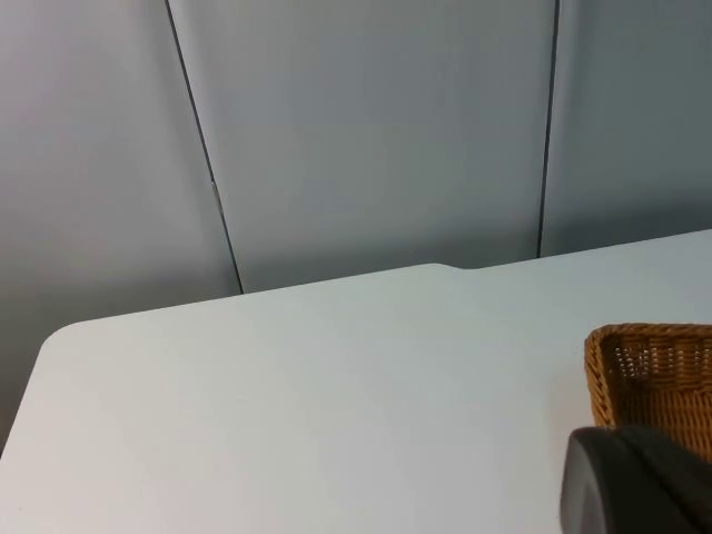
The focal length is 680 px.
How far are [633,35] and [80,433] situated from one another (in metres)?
0.731

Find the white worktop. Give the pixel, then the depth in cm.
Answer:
(335,391), 69.3 cm

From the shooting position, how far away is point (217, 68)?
751 mm

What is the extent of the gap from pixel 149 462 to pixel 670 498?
612 millimetres

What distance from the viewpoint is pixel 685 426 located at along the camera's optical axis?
610 mm

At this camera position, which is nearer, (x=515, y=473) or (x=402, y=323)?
(x=515, y=473)

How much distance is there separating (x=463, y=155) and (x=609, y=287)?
0.235m

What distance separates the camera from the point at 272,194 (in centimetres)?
84.9

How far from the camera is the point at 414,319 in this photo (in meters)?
0.779

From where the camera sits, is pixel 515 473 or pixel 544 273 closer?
pixel 515 473

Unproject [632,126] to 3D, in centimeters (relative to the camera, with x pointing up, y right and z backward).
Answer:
(18.9, 33.5, -84.7)

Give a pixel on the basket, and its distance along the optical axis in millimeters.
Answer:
(656,373), 642 millimeters

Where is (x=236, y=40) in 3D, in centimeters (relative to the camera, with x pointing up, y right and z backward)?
(25.6, -13.3, -73.5)

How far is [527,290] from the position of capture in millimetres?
802

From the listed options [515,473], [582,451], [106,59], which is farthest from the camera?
[106,59]

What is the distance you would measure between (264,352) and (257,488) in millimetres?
188

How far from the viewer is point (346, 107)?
79.3 cm

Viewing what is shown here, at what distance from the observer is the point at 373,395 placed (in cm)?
68.1

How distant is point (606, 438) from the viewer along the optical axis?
0.111m
